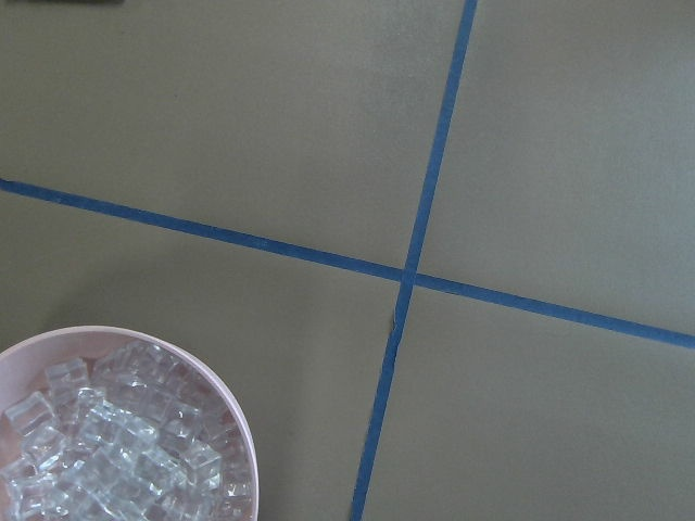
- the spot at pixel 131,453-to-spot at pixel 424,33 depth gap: 85mm
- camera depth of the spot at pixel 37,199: 408mm
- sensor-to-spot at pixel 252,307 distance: 401mm
